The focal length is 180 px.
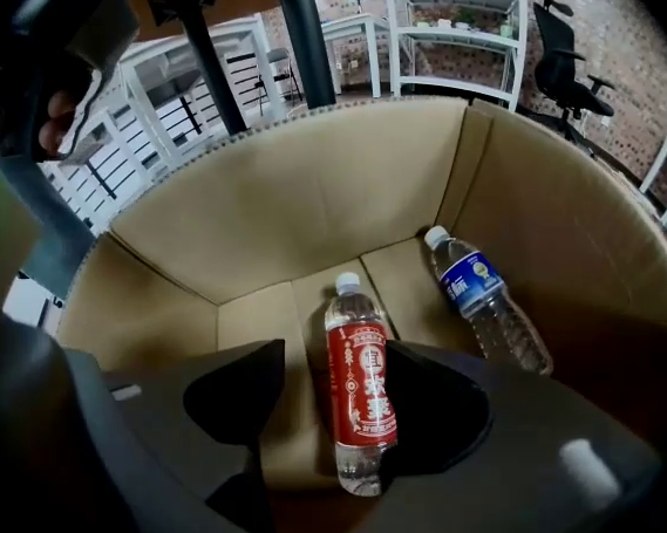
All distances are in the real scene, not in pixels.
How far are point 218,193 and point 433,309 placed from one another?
10.73 inches

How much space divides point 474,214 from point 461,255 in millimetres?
56

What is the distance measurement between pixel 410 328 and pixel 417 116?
23.2cm

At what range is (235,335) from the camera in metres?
0.237

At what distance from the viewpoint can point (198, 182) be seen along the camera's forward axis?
120mm

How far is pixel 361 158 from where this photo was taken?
0.148 meters

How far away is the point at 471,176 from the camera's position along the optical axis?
0.156 meters

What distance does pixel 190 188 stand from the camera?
0.394 ft

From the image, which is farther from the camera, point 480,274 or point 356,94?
point 356,94

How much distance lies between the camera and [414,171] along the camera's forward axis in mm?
172

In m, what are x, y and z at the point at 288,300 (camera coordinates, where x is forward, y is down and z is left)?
(0.252, 0.050, 0.065)

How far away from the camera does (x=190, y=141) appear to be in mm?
1634

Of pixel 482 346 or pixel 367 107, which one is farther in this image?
pixel 482 346

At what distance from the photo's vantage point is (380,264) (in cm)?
25.7

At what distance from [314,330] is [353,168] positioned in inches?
7.92

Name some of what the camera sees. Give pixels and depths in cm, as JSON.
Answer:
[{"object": "box wall", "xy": [283, 205], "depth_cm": 16.6}, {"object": "red-label bottle", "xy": [360, 388], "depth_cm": 13.6}]

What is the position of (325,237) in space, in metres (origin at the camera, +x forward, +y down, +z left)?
(0.218, -0.037, 0.010)
